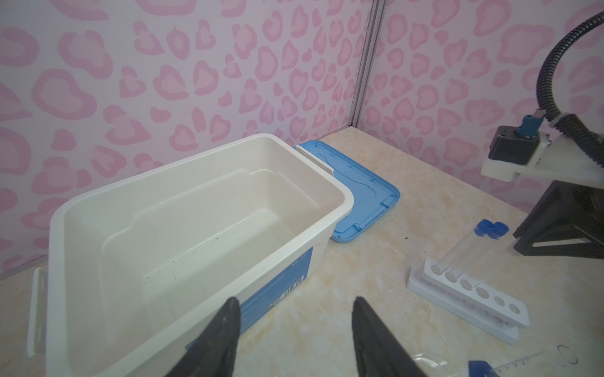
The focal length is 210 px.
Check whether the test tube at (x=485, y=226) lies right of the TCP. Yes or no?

Yes.

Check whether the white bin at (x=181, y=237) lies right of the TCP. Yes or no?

No.

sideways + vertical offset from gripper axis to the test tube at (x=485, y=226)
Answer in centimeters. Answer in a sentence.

To line the gripper up with the test tube at (x=485, y=226) in its own frame, it should move 25.1 centimetres right and 7.7 centimetres down.

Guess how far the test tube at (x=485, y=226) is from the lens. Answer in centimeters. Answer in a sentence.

From where the picture was taken, the test tube at (x=485, y=226) is about 27.3 centimetres away.

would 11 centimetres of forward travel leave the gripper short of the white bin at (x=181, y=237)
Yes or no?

Yes.

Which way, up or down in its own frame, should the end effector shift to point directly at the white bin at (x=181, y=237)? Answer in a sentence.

In the gripper's frame, pointing straight at the white bin at (x=181, y=237) requires the gripper to move down.

